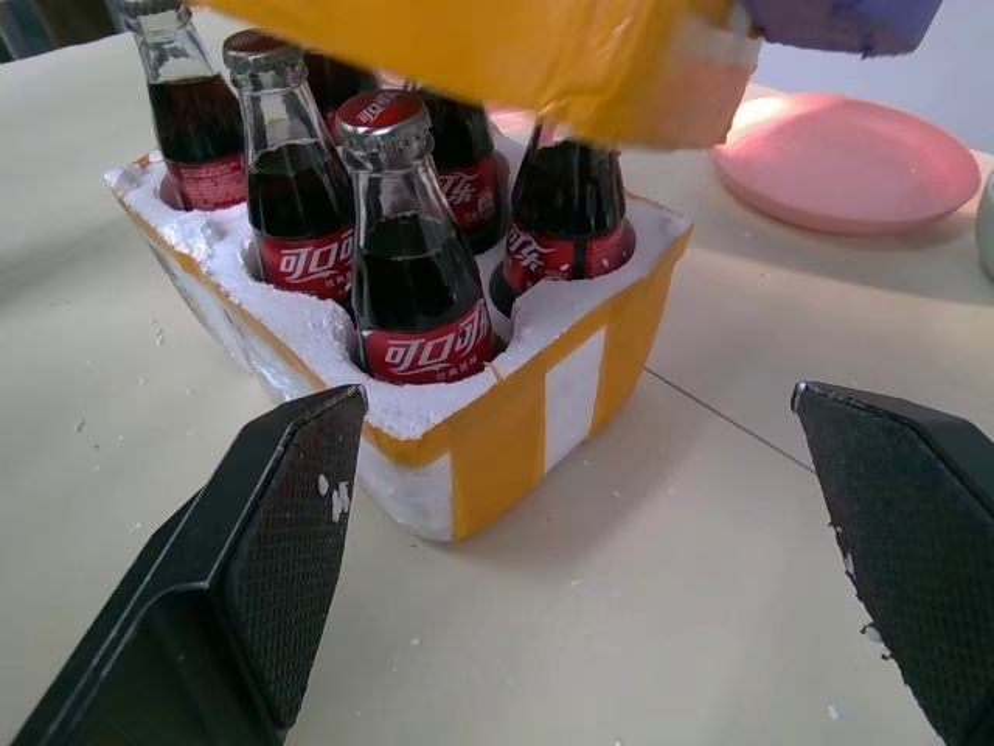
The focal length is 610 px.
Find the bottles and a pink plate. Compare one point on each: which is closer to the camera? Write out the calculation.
Bottles: pixel (407, 263), depth: about 19.6 cm
Pink plate: pixel (839, 154), depth: about 48.1 cm
Comparison: 19.6 < 48.1
Answer: bottles
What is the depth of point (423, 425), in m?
0.202
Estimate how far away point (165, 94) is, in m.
0.272
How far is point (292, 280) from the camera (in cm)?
25.4
